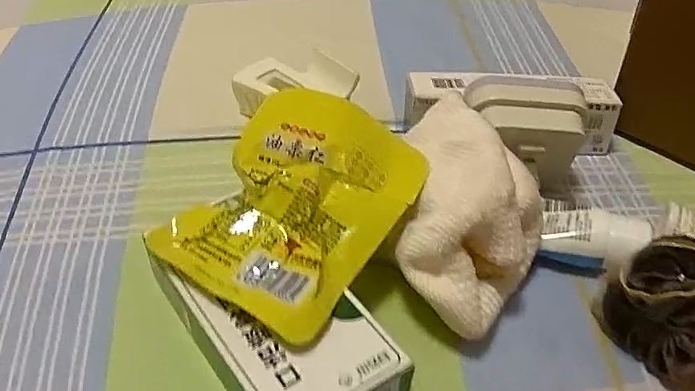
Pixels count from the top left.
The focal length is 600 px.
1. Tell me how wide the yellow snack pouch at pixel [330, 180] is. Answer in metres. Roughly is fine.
0.07 metres
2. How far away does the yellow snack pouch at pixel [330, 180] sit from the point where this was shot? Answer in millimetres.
240 millimetres
